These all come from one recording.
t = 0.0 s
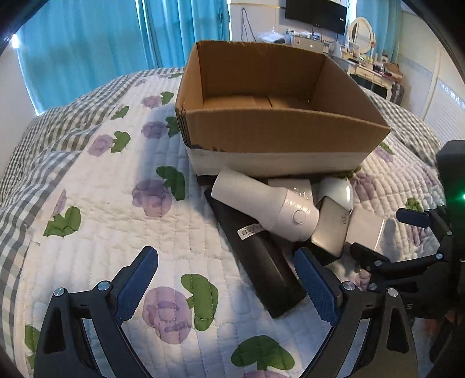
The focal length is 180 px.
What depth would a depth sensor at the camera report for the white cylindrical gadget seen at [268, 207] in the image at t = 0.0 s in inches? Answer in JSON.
{"result_in": 5.8}
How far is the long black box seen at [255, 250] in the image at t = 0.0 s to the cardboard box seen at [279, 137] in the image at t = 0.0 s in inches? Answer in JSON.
{"result_in": 3.9}
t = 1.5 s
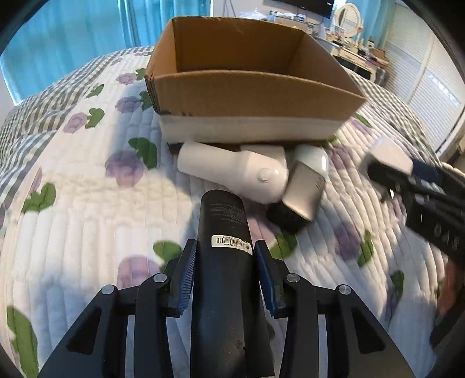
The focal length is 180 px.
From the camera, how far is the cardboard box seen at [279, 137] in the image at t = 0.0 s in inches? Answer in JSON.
{"result_in": 5.3}
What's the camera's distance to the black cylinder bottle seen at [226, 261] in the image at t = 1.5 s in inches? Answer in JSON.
{"result_in": 3.8}
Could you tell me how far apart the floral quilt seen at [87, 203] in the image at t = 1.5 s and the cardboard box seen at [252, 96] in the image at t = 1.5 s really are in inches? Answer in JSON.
{"result_in": 6.6}
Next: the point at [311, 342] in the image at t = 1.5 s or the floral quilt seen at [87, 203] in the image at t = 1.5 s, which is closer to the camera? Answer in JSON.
{"result": "point at [311, 342] in the image at t = 1.5 s"}
